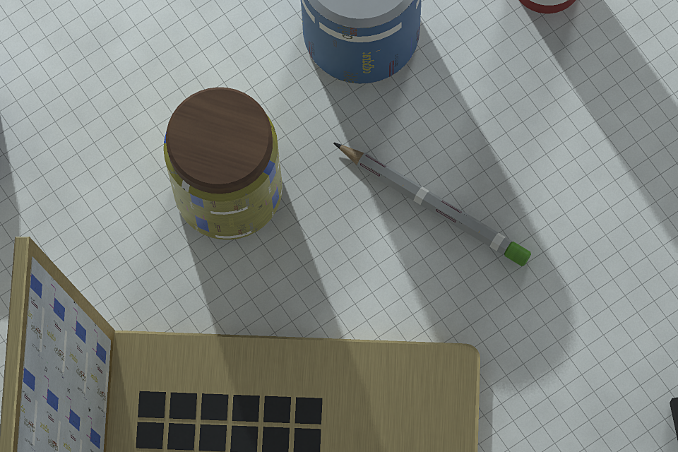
**Please give distance of the jar seen at (223, 163) from the pencil seen at (437, 205). In centimeters, please. Roughly is fine. Just the number.**
16

**Find the distance between the jar seen at (223, 163) and the camera. In centimeters, please. Roughly is fine. Just the number.**
156

**Pixel (422, 423) to pixel (604, 54), how far? In centimeters, please. Roughly is fine. Just the number.**
27

**From where this photo was taken, how far away is the pencil seen at (437, 205)? In centimeters, please. Roughly is fine. Just the number.**
166

**I want to know how far pixel (422, 423) is from the camera. In centimeters, please. Roughly is fine. Just the number.**
162

**What's the distance to pixel (500, 250) from the camera position? In centimeters, please. Roughly is fine. Just the number.**
165

**Between pixel (500, 250) and pixel (105, 362), what's the distance? In centimeters, please. Roughly is fine. Just the number.**
25

**Give me the range from the camera to pixel (604, 54). In centimeters, please. Roughly is fine. Just the number.**
170

